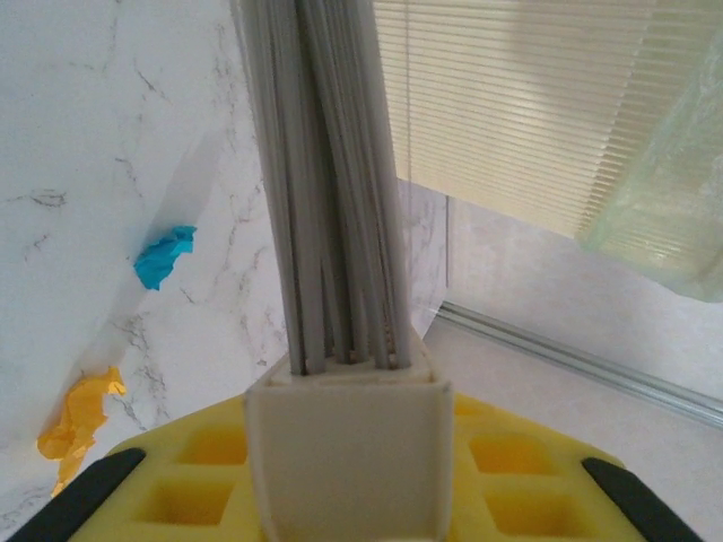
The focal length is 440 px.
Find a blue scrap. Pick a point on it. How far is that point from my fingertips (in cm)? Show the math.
Where the fingertips would meet: pixel (364, 407), depth ~ 9.5 cm
Blue scrap: pixel (154, 264), depth ~ 24.6 cm
Ahead = object depth - fingertip depth = 24.6 - 9.5 = 15.1 cm
Right of the fingertips ~ -11.6 cm
Down from the fingertips ~ -3.2 cm
Distance = sqrt(ahead**2 + right**2 + down**2) = sqrt(15.1**2 + (-11.6)**2 + (-3.2)**2) = 19.3 cm
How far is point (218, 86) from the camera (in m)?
0.25
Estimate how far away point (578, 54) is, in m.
0.24
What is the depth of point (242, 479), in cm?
6.0
